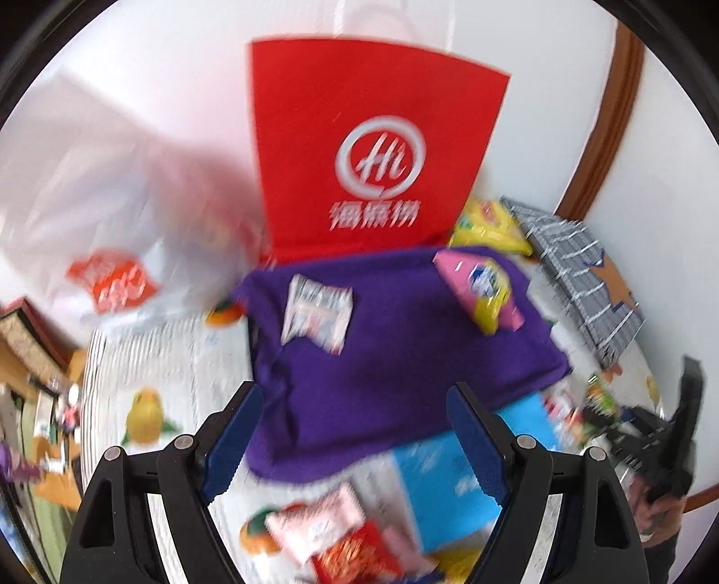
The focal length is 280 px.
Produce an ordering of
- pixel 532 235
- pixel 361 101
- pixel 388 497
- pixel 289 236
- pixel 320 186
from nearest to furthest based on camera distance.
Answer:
pixel 361 101 < pixel 388 497 < pixel 320 186 < pixel 289 236 < pixel 532 235

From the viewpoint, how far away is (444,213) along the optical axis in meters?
0.29

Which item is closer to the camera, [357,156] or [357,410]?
[357,156]

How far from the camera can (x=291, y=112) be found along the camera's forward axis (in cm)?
16.9

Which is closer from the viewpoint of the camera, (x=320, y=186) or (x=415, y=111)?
(x=415, y=111)

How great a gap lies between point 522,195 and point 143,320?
68.2 centimetres

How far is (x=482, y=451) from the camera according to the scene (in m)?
0.07

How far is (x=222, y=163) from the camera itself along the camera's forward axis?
0.28 meters

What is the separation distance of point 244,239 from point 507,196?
48.7 cm

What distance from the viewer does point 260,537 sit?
16.8 cm

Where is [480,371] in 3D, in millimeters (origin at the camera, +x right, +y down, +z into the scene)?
(137, 65, 275)

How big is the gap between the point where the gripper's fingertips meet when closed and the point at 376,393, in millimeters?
133

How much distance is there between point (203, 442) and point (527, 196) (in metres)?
0.65

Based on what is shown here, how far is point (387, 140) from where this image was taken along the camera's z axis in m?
0.21

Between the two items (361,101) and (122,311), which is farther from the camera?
(122,311)

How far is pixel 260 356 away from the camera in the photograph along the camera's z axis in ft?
0.80

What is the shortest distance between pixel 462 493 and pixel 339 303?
0.21m

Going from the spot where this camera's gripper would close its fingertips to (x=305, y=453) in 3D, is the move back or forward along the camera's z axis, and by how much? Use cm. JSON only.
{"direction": "forward", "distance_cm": 6.8}

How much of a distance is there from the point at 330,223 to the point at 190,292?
161 mm

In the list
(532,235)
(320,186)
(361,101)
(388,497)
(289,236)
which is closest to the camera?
(361,101)

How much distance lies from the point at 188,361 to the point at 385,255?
255 mm

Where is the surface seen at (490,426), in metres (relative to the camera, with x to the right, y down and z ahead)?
(0.045, 0.038, 0.077)

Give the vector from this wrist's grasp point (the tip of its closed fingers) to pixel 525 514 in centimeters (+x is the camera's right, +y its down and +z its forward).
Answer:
(4.1, 1.3, -8.8)

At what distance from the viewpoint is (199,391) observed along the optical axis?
239 mm

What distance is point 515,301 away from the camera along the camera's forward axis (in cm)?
31.5

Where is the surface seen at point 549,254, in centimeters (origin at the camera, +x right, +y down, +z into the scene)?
(30.6, -9.1, 34.7)

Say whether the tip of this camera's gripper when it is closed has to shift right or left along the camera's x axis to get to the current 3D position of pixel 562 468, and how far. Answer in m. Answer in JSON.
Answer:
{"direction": "right", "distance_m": 0.064}
